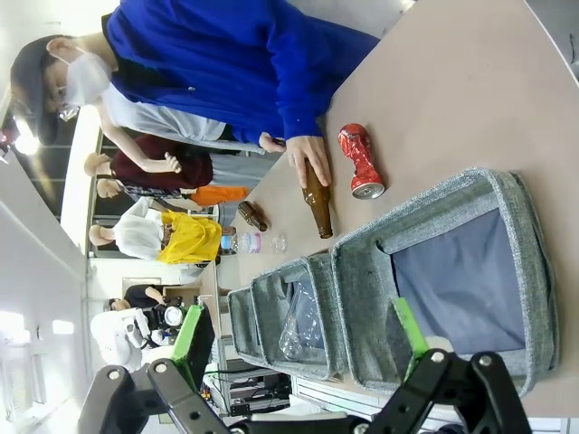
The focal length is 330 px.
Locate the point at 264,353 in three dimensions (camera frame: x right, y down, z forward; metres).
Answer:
(-0.060, 0.307, 0.734)

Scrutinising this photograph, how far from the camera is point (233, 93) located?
66.6cm

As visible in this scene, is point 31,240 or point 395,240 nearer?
point 395,240

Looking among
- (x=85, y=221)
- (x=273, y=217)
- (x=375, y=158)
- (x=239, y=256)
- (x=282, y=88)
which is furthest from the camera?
(x=85, y=221)

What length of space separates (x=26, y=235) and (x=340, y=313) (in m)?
3.401

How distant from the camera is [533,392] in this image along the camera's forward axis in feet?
0.835

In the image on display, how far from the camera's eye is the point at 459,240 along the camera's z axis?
36.8 cm

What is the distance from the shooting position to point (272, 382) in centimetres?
240.3

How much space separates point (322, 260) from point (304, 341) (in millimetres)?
269

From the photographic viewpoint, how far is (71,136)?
4861 mm

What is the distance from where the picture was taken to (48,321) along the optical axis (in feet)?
9.182

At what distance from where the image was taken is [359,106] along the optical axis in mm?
568

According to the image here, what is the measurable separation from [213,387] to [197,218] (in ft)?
4.470

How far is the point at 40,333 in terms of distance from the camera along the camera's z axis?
8.245 ft

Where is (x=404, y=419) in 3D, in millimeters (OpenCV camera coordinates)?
(30, 52, 72)

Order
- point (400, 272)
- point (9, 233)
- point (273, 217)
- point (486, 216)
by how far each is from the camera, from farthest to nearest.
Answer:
point (9, 233) → point (273, 217) → point (400, 272) → point (486, 216)

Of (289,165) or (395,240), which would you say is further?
(289,165)

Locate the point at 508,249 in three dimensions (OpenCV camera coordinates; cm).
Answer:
(23.7, 2.8, 30.1)

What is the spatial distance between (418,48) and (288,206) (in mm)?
520

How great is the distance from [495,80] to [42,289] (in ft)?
12.907

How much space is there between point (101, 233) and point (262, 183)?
1953 mm

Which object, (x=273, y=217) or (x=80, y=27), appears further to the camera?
(x=80, y=27)

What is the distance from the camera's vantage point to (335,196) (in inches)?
25.37
